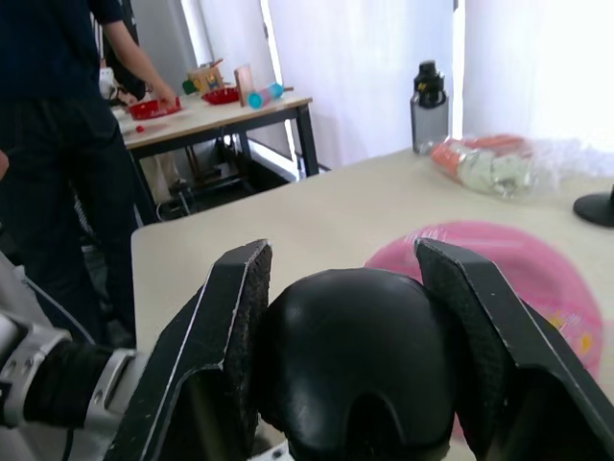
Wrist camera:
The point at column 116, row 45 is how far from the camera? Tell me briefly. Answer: Around 116.2 cm.
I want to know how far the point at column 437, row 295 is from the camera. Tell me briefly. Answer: Close to 8.3 cm.
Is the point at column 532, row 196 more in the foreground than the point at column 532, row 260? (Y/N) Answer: N
